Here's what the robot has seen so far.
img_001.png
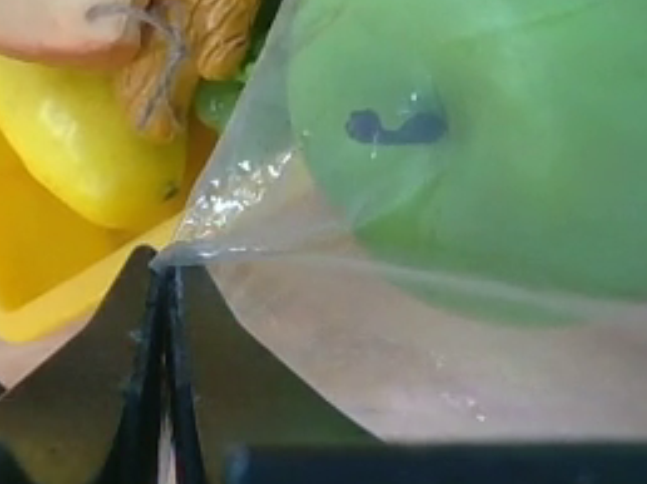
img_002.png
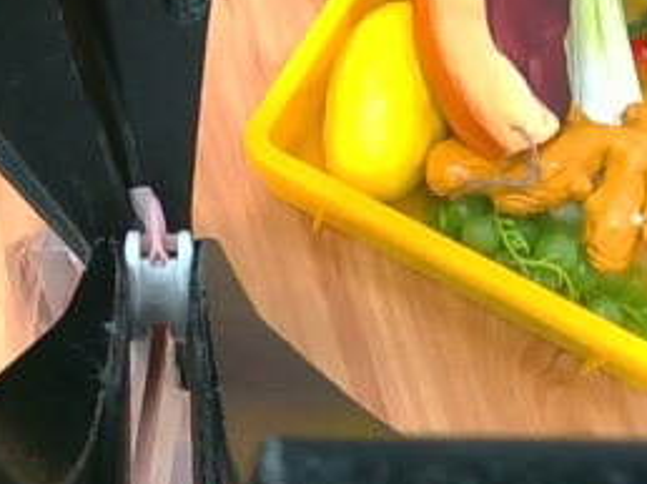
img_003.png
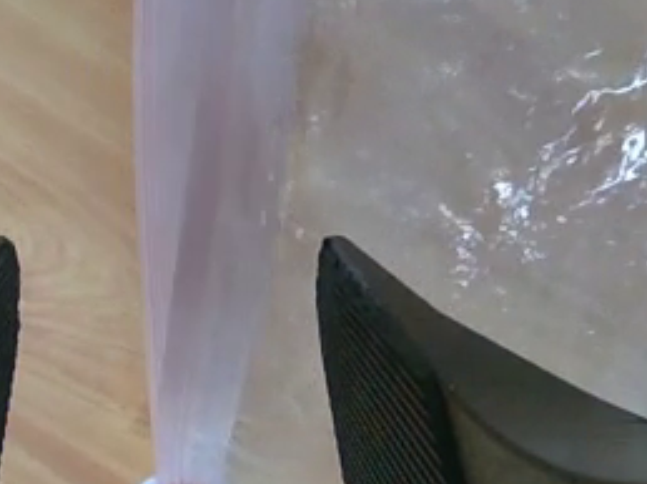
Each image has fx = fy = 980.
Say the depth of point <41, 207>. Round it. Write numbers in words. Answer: twenty-one centimetres
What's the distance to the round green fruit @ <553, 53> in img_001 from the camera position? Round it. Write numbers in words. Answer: fifteen centimetres
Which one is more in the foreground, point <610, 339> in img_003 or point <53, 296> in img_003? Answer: point <53, 296> in img_003
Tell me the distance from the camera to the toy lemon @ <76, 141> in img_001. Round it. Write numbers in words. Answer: thirty-one centimetres
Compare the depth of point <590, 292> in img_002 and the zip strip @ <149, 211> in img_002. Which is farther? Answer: point <590, 292> in img_002
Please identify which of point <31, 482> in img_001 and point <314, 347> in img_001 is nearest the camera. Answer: point <31, 482> in img_001
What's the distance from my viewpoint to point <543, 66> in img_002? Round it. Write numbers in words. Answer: forty-eight centimetres
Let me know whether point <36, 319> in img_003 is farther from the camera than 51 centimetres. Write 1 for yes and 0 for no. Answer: 0
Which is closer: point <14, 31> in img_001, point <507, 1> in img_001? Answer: point <507, 1> in img_001
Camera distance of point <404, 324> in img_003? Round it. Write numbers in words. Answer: eleven centimetres
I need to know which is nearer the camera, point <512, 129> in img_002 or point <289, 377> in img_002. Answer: point <289, 377> in img_002
